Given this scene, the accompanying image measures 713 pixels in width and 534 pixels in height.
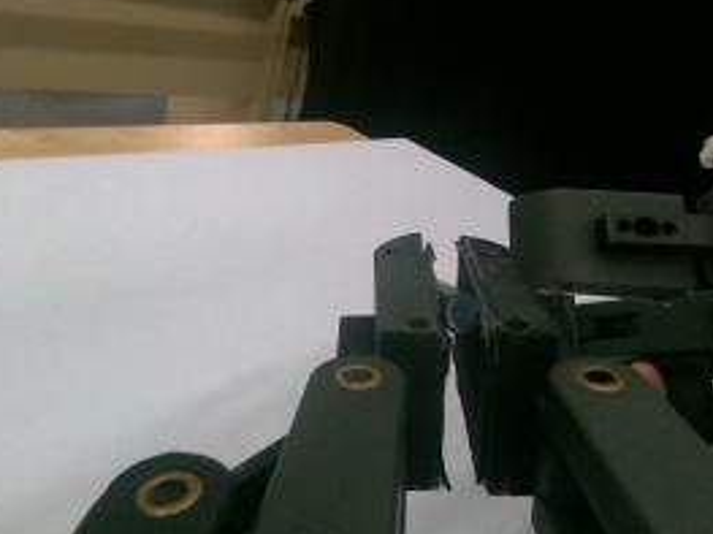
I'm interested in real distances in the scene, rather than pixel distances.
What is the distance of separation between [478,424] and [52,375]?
19.9 cm

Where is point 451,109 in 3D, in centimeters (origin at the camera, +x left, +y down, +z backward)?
(-21.0, -34.5, -129.5)

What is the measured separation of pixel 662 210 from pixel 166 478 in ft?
0.392

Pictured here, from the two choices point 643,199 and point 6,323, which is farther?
point 6,323

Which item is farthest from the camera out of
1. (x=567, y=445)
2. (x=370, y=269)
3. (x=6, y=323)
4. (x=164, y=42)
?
(x=164, y=42)

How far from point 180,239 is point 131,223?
30 mm

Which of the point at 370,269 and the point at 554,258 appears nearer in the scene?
the point at 554,258

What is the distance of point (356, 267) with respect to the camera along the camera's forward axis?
36.8 cm

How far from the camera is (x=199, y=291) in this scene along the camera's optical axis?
0.304m

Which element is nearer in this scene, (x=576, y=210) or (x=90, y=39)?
(x=576, y=210)

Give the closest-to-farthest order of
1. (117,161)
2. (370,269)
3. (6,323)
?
(6,323), (370,269), (117,161)

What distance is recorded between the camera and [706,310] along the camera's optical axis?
0.181 metres

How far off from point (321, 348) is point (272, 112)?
5.719ft

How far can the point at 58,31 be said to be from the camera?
1446 millimetres

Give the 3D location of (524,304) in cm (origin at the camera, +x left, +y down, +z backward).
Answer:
(-2.5, 0.6, -8.5)

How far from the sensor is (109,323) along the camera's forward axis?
0.265m

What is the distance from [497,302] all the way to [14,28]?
1618 millimetres

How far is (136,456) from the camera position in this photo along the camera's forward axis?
20.7cm

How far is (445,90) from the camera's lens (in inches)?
50.98

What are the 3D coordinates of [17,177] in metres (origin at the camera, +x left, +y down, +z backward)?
(0.199, -0.053, -0.355)

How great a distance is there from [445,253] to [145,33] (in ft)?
4.748

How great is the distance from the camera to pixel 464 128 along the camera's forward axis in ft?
4.187

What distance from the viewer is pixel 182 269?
1.037 feet
